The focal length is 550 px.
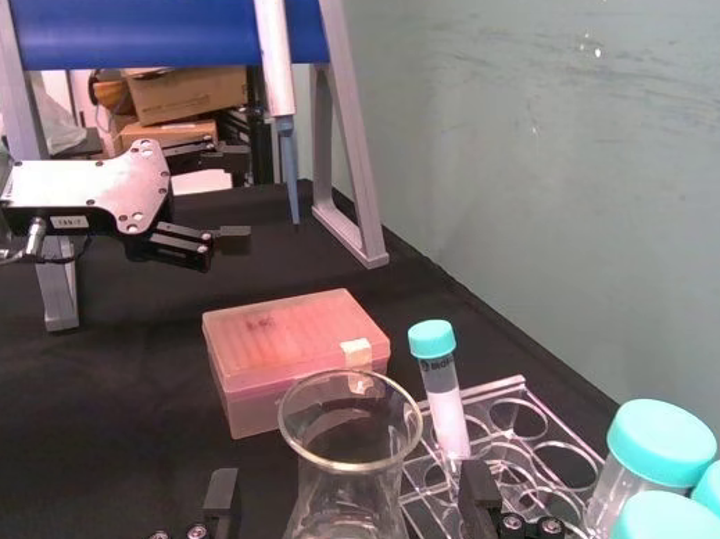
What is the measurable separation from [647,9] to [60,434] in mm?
690

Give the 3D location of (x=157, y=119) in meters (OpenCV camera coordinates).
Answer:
(-0.611, -0.452, 1.629)

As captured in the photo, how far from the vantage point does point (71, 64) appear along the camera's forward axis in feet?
1.362

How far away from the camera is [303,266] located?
0.566 meters

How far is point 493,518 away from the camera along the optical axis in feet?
0.454

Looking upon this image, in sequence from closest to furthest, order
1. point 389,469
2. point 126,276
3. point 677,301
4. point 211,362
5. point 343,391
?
point 389,469 < point 343,391 < point 211,362 < point 126,276 < point 677,301

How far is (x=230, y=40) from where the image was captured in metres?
0.471

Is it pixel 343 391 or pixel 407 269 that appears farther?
pixel 407 269

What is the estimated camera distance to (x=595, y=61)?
67.6 centimetres

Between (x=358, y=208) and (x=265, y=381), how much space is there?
26.7cm

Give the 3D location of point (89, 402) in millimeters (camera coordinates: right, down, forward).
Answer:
(-192, 94, 371)

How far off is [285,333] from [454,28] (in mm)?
703

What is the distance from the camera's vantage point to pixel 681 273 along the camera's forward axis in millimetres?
623

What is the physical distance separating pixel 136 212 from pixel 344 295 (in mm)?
170

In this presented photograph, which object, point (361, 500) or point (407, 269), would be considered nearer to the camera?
point (361, 500)

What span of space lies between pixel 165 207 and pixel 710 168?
0.540 metres

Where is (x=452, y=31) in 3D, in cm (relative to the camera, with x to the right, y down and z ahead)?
(14.7, -38.2, 89.9)

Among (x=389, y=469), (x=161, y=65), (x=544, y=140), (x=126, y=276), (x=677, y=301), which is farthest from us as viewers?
(x=544, y=140)

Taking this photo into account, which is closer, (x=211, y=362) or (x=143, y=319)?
(x=211, y=362)

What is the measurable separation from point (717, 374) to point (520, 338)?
294 millimetres

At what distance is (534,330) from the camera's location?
85.3 cm

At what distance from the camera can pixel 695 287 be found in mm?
612

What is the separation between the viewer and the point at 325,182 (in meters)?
0.670
